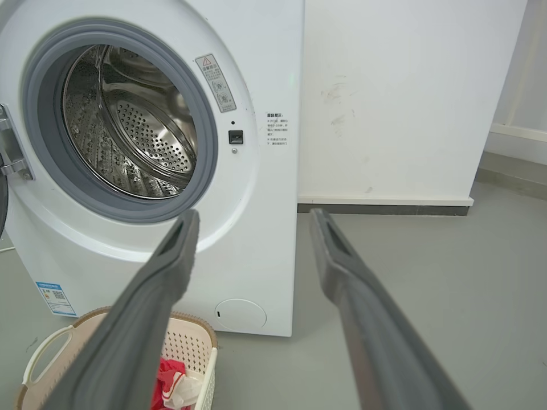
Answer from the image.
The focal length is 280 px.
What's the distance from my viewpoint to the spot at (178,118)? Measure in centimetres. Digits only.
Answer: 79.2
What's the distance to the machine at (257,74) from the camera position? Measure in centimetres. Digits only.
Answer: 37.0
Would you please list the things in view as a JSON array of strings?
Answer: ["washing machine", "basket", "red and white fabric", "gripper fingers", "white wall", "grey floor"]
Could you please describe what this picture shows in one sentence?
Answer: A gripper's two grey fingers reach towards a white front-loading washing machine with its door open, with a basket holding red and white fabric on the grey floor in front of it.
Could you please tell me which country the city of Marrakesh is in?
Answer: Morocco
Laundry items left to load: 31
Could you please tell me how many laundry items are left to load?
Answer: 31 items
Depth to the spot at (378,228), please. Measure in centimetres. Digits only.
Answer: 105.7
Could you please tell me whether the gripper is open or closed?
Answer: The gripper is open.
